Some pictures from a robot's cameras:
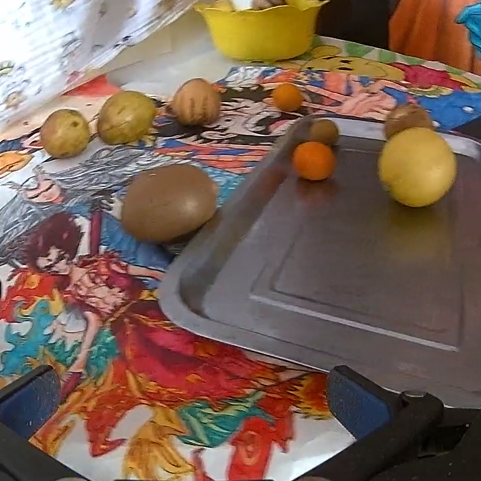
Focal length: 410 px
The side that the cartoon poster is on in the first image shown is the left.
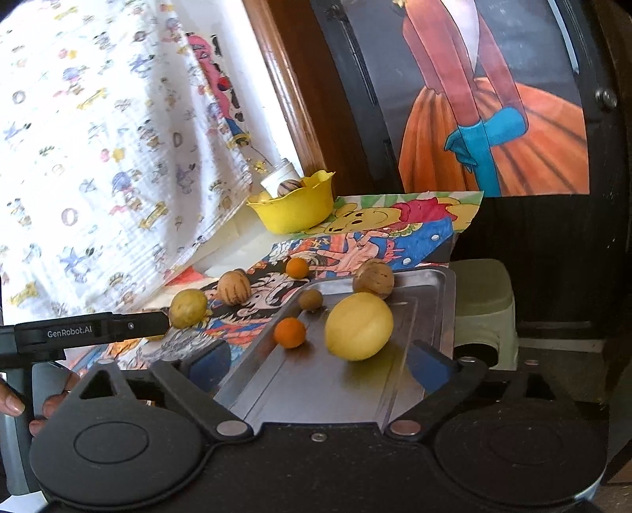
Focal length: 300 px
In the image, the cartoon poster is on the right.
